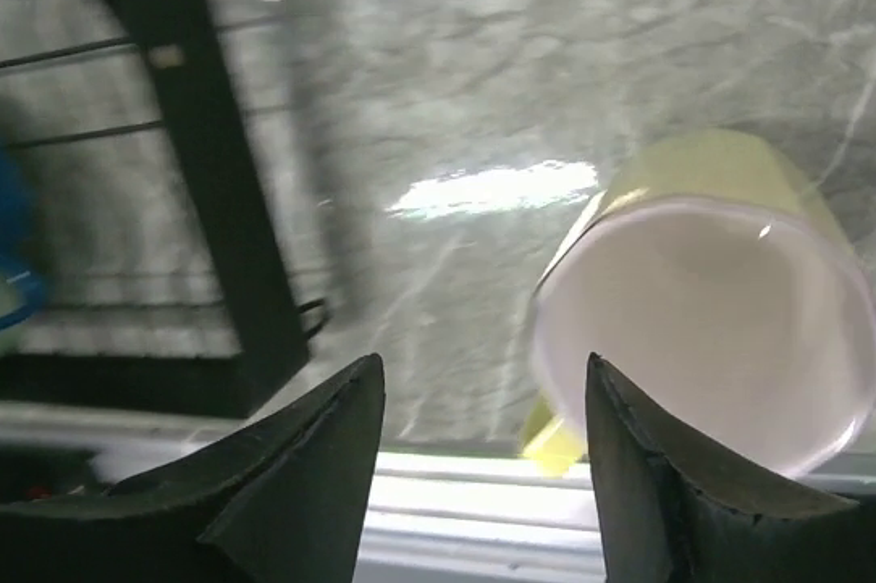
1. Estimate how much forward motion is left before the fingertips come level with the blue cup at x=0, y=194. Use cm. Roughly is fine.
17 cm.
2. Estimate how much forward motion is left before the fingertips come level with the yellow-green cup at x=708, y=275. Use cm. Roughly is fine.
8 cm.
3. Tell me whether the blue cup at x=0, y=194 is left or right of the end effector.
Left.
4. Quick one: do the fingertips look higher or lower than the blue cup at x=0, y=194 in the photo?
Lower.
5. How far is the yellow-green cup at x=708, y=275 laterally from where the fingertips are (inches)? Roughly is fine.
3 in to the right.
